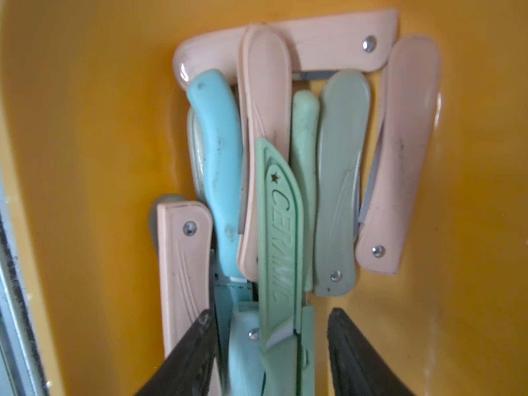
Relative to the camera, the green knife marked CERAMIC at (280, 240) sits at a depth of 4 inches.
